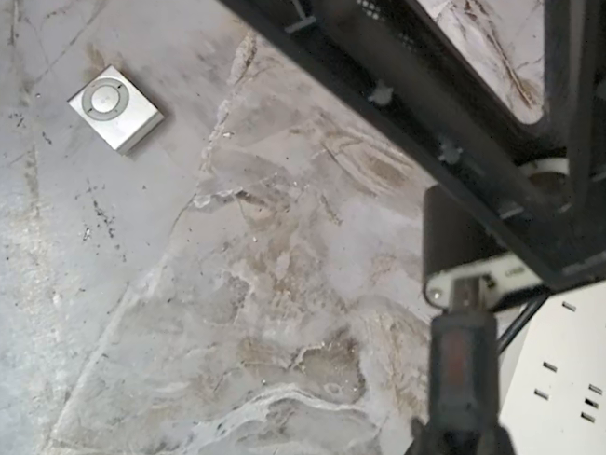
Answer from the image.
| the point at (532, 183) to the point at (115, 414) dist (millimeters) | 289 |
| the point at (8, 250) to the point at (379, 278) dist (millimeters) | 184 |
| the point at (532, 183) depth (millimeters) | 100 |
